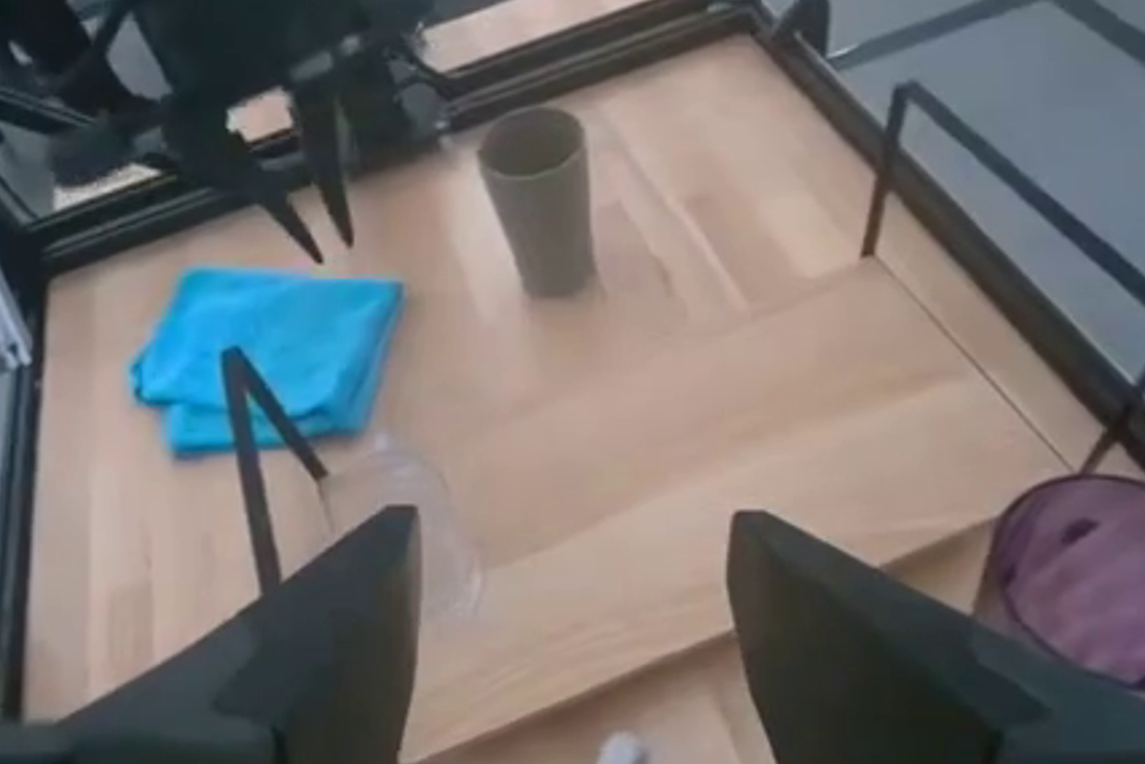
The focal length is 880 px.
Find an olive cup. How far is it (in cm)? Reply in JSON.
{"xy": [540, 197], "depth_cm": 59.0}
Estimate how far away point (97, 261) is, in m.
0.83
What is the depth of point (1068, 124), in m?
1.80
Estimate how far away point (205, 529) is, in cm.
62.6
